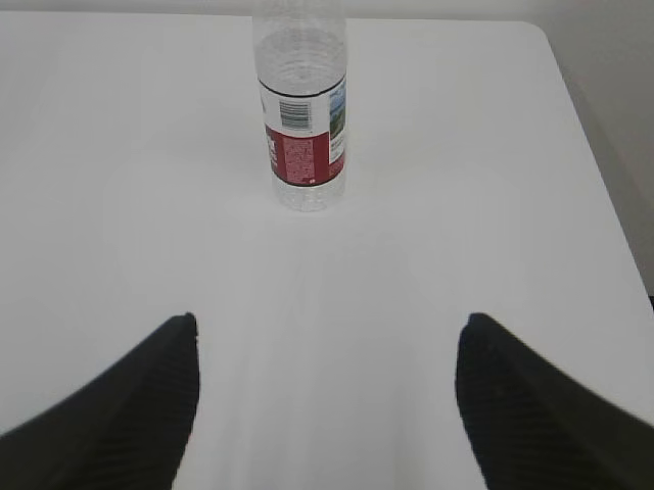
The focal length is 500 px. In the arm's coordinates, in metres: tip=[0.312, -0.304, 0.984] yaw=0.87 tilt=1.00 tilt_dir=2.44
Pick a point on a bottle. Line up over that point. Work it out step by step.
Bottle: at (302, 112)
Spot straight below the gripper: (316, 464)
Error right in the picture ≈ -0.009 m
Error up in the picture ≈ 0.207 m
Picture right, in the arm's axes = (cos(yaw), sin(yaw)) = (cos(0.87), sin(0.87)) = (0.645, 0.764)
Picture up, in the arm's axes = (-sin(yaw), cos(yaw)) = (-0.764, 0.645)
Move = error right × picture right + error up × picture up = -0.009 × (0.645, 0.764) + 0.207 × (-0.764, 0.645) = (-0.164, 0.127) m
Target = tip + move = (0.312, -0.304) + (-0.164, 0.127) = (0.148, -0.177) m
Distance to move = √((-0.164)² + 0.127²) = 0.207 m
Lined up before moving (within 0.02 m)? 0.207 ≥ 0.02, so no
